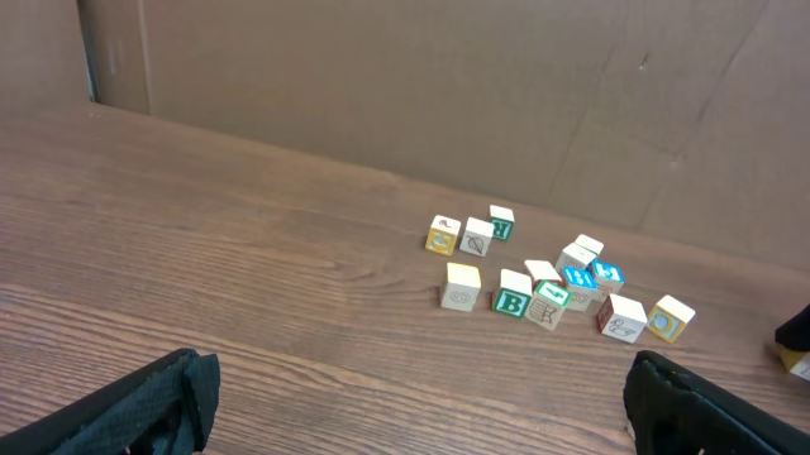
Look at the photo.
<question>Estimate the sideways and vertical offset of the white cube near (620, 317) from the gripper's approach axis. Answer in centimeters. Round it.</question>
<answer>Right by 20cm, then down by 17cm.</answer>
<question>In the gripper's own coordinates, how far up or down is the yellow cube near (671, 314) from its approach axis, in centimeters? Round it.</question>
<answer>Down by 18cm.</answer>
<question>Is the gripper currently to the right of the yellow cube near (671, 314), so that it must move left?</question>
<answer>No.</answer>
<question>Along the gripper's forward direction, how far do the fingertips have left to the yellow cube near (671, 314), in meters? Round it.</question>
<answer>0.25m.</answer>
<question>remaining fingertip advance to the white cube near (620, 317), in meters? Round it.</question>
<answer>0.23m.</answer>
